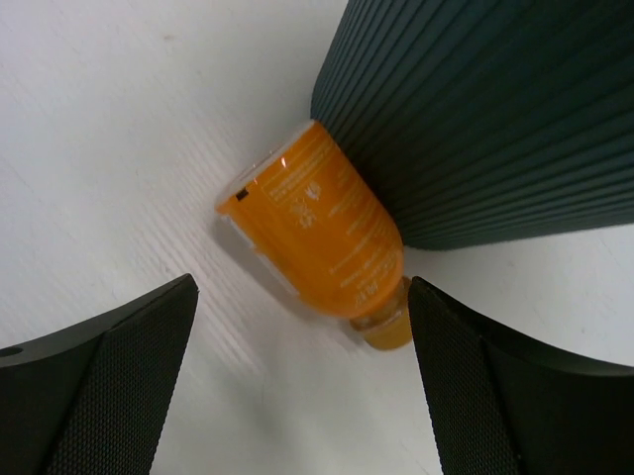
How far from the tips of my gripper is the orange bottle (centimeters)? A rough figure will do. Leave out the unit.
3

